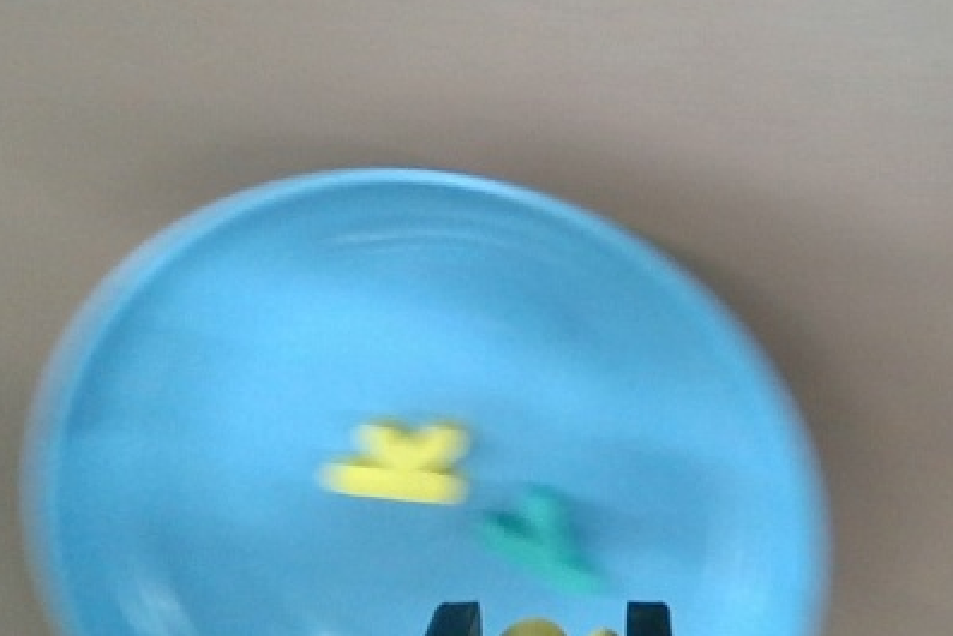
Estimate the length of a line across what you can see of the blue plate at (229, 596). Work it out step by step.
Real size ≈ 19.1 cm
Edge pixels: (28, 491), (798, 422)
Apparent size = √((798 − 28)² + (491 − 422)²) = 773 px
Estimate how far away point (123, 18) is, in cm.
22.4
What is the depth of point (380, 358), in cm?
23.9
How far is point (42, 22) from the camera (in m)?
0.226
